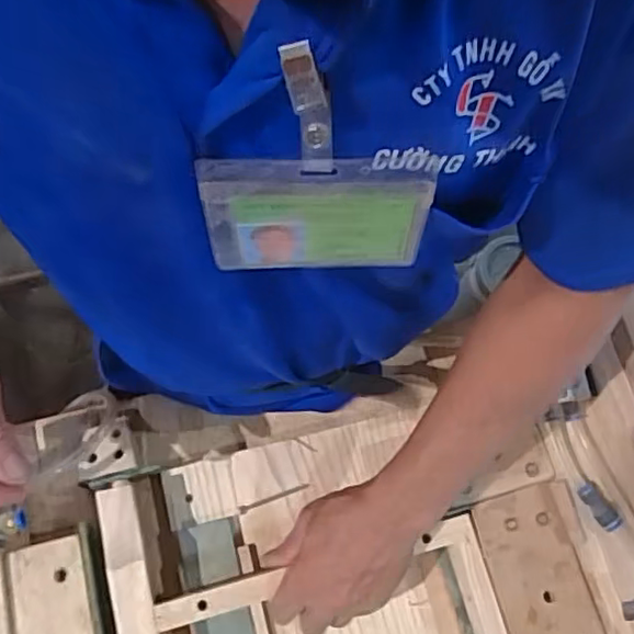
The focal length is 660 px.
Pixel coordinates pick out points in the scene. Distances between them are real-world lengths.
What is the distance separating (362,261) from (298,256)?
0.111 feet

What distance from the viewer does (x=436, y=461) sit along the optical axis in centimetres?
48.1

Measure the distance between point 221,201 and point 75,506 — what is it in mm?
435

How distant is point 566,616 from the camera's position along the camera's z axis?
0.555 m

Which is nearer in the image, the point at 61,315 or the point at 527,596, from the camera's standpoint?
the point at 527,596

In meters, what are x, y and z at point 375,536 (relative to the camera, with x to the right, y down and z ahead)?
(0.044, 0.166, 0.501)

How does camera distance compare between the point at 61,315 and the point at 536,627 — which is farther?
the point at 61,315

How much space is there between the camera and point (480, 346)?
1.538ft

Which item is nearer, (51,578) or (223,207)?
(223,207)

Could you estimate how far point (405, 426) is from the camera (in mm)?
647

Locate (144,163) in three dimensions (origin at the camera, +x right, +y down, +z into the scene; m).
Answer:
(-0.073, -0.065, 0.282)

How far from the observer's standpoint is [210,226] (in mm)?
310

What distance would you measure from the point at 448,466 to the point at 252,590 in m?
0.195

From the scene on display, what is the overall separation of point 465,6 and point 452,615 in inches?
20.43

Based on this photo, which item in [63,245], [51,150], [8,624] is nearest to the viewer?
[51,150]

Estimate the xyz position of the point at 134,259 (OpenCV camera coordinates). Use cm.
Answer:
(-9.5, -3.0, 34.6)

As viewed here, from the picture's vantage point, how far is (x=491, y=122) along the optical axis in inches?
11.00

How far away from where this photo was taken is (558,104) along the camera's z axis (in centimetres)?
27.7

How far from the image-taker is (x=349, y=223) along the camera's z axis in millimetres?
312

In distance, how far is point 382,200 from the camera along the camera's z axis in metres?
0.295

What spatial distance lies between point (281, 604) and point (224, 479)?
0.132 m

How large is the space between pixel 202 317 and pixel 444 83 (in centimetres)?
21.0

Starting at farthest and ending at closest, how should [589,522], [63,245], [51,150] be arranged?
[589,522] → [63,245] → [51,150]
